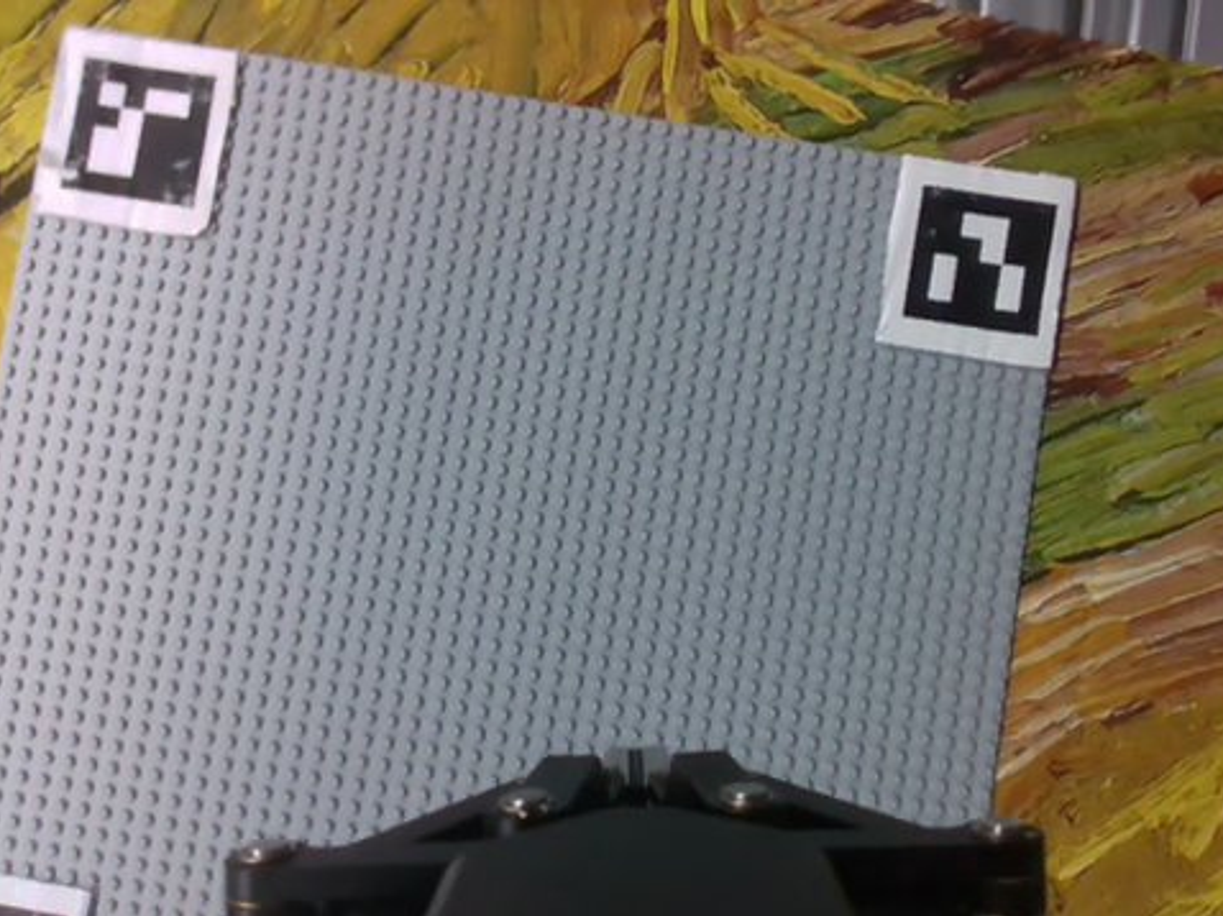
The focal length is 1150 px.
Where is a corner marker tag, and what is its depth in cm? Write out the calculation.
Position in the image: (983, 221)
Endpoints: (963, 355), (990, 170)
Size in the image = √((990 - 963)² + (355 - 170)²) = 187 px
True size ≈ 6.9 cm
Depth = focal length · true size / size in the image = 1150 · 6.9 / 187 = 42.4 cm
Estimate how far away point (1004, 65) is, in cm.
43.3
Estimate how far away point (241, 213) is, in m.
0.428
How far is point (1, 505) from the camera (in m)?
0.420
